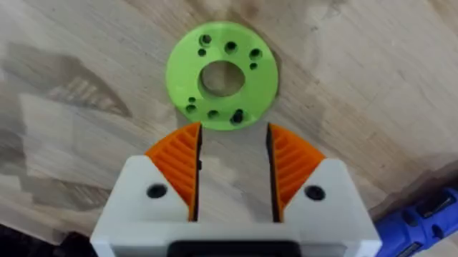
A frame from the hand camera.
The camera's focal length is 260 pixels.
Prompt: How wide does the hand have to open to take the lime-green round disc at (220, 41)?
Response: It measures about 90 millimeters.

